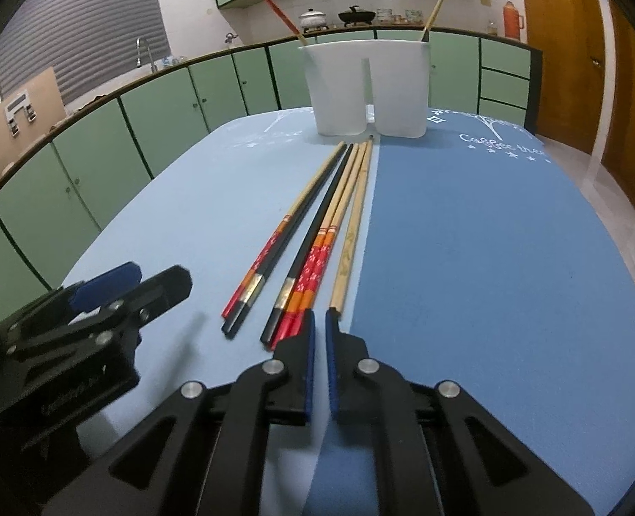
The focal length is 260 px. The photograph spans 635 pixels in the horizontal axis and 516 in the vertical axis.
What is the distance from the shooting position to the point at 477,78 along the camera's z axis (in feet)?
3.817

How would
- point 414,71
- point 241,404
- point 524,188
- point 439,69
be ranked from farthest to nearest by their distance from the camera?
point 439,69 → point 414,71 → point 524,188 → point 241,404

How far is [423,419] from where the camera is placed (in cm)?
6.2

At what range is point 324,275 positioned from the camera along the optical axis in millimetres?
151

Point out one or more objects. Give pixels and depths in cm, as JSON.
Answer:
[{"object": "dark-blue mat", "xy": [487, 251], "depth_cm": 14.1}]

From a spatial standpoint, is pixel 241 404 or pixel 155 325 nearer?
pixel 241 404

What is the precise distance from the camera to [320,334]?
0.409ft

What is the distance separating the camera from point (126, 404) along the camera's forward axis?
0.101m

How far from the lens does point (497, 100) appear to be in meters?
1.198

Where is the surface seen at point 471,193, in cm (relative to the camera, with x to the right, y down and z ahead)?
(12.9, -5.3, 18.4)

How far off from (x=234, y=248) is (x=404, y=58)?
0.839 ft

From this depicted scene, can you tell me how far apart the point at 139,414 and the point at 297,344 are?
105 mm

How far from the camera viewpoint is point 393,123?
271 millimetres

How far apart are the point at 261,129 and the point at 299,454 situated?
41.1 cm

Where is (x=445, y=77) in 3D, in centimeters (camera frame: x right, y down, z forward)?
(86.9, -122.6, 128.3)

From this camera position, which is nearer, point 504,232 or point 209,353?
point 209,353

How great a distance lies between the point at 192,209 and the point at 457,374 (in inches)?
9.85

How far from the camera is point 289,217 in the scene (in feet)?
0.614
